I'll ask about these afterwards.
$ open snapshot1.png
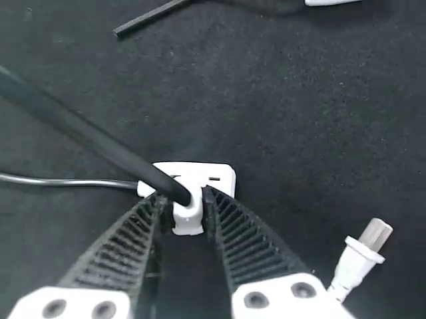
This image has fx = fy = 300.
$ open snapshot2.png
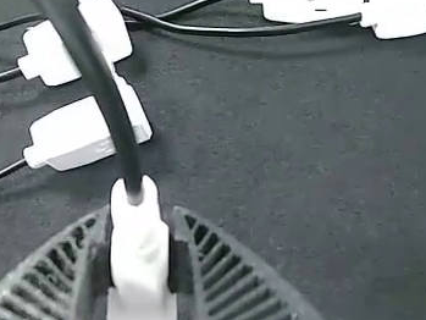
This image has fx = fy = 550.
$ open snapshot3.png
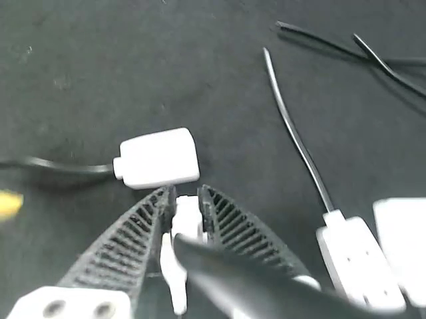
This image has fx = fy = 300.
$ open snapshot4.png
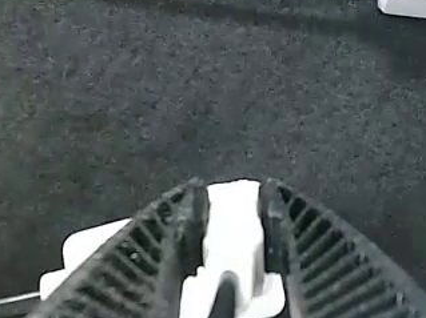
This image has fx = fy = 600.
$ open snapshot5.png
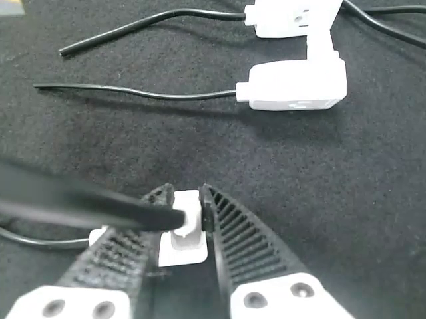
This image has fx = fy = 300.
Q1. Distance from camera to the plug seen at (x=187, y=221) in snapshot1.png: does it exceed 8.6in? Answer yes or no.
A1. no

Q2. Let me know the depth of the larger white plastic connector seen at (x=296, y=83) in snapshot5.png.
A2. 6in

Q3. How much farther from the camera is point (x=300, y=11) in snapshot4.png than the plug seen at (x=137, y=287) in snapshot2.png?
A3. 2in

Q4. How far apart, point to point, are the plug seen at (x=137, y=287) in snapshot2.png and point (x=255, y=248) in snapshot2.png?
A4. 4in

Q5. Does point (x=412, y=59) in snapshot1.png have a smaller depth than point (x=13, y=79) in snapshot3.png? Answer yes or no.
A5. yes

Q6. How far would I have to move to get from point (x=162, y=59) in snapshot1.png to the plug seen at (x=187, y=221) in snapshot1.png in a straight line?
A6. 5in

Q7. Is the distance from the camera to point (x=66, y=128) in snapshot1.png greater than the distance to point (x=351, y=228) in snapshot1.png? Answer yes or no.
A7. no

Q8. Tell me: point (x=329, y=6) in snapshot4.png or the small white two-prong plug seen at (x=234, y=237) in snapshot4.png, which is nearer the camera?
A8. the small white two-prong plug seen at (x=234, y=237) in snapshot4.png

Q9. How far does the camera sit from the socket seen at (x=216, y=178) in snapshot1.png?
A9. 6in

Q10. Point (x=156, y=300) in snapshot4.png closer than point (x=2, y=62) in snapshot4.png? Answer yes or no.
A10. yes

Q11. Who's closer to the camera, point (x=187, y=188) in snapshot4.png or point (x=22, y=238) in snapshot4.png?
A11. point (x=187, y=188) in snapshot4.png

